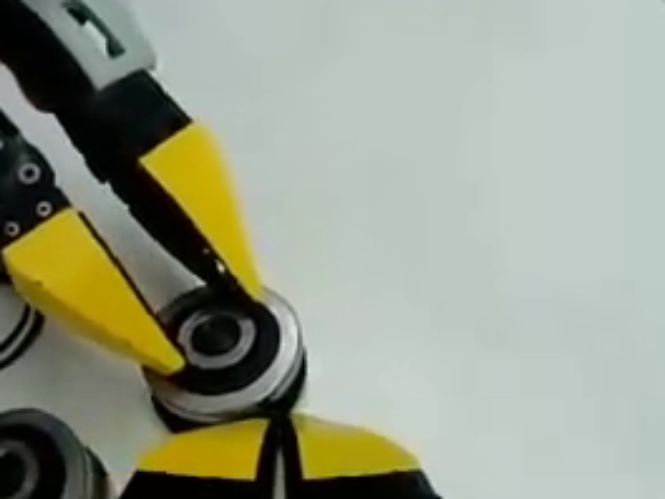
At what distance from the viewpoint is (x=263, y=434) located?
0.10m

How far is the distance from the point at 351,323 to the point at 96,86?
9.6 cm

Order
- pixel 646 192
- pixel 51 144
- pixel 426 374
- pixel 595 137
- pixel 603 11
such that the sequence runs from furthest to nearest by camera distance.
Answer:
pixel 603 11 → pixel 51 144 → pixel 595 137 → pixel 646 192 → pixel 426 374

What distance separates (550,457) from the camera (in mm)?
119

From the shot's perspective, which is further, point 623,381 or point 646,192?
point 646,192

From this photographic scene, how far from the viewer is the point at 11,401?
137 millimetres

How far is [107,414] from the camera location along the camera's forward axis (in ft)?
0.45

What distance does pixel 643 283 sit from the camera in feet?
0.50

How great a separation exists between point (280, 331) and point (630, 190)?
14.4 centimetres

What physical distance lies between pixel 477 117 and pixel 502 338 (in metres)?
0.12

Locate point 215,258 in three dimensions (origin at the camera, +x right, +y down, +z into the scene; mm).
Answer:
(-30, 3, 134)

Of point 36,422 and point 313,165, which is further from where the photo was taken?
point 313,165

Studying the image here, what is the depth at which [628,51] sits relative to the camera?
26.6cm

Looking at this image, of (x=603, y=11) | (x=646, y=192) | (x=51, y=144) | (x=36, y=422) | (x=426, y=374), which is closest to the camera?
(x=36, y=422)

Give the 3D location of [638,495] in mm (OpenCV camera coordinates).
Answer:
(77, 63, 106)

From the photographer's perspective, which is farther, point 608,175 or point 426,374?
point 608,175

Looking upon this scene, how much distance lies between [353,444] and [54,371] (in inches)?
3.91

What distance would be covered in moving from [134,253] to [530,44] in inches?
9.44

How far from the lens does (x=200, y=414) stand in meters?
0.12

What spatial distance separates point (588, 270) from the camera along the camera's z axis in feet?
0.52

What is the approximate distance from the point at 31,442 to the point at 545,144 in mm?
208

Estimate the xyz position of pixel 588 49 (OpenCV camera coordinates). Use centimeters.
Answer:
(15.2, -10.8, 26.9)

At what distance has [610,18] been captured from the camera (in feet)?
0.99
